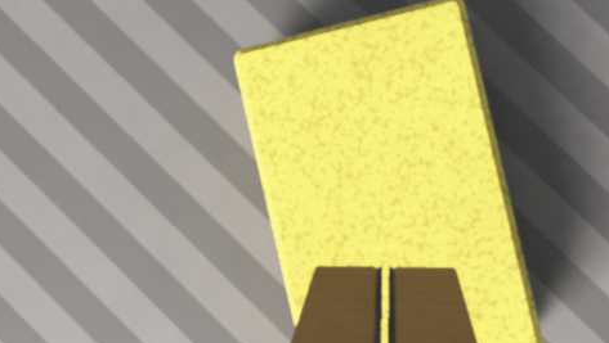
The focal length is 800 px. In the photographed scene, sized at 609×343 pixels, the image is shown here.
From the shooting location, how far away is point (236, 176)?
10.23 inches

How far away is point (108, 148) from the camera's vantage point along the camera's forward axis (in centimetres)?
26.9

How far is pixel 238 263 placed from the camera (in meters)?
0.260

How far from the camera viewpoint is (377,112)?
21.8 centimetres

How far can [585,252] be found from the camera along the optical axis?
237 mm

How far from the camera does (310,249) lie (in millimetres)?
222

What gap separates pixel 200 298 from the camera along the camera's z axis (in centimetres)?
26.3

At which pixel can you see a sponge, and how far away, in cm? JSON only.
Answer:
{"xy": [390, 163], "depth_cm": 21.7}

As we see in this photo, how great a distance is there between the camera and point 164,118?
26.5 cm
